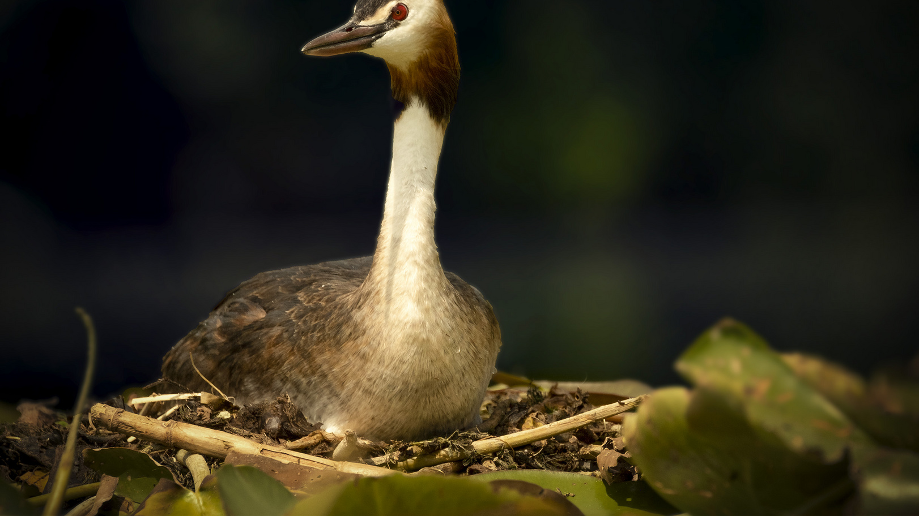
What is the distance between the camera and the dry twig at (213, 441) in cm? ~53.7 cm
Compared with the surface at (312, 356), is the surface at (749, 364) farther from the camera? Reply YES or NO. NO
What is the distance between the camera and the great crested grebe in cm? ~62.9 cm
